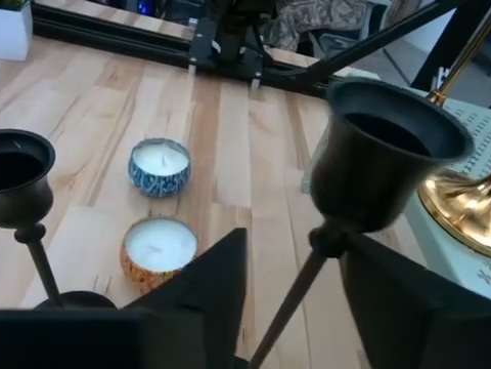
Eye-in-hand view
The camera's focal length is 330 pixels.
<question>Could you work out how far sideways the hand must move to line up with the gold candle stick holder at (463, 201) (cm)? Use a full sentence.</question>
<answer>I need to move sideways to line up with the gold candle stick holder at (463, 201), and the move is 10.5 cm right.</answer>
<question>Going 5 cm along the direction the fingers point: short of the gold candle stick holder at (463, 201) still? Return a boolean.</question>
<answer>true</answer>
